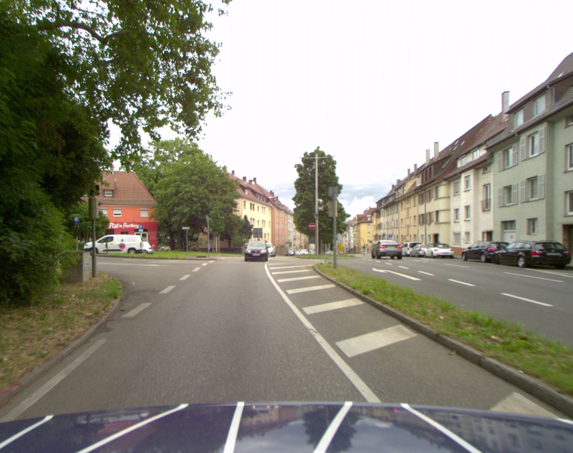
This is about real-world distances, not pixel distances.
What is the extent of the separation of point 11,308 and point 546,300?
12.9 metres

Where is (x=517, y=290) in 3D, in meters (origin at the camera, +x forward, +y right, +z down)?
(11.15, 7.09, 2.06)

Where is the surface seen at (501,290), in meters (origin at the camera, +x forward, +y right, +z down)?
(10.99, 6.55, 2.05)

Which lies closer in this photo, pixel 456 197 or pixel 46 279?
pixel 46 279

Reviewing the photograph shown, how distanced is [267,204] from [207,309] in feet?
210

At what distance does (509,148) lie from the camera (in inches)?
1133

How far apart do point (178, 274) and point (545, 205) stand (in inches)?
934

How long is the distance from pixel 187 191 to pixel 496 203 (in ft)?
104

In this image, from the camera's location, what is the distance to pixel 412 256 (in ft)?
133

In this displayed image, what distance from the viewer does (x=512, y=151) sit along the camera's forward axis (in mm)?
28802

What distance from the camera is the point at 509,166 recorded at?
29.5 meters

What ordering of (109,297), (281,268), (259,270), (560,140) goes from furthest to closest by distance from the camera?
(560,140) → (281,268) → (259,270) → (109,297)

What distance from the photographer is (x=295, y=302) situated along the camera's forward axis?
885 cm

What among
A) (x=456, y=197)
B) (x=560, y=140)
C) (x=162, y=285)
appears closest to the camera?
(x=162, y=285)

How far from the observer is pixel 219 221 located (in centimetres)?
3718

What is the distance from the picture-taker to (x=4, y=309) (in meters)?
5.31

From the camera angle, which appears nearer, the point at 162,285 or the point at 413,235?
the point at 162,285

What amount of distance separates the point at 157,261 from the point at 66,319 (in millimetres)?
16554

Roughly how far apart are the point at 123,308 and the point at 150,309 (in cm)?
83

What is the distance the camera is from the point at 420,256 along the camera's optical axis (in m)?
37.4

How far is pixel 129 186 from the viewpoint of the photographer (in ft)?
141

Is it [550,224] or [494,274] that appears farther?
[550,224]

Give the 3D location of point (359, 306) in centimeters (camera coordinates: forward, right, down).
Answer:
(814, 171, 199)
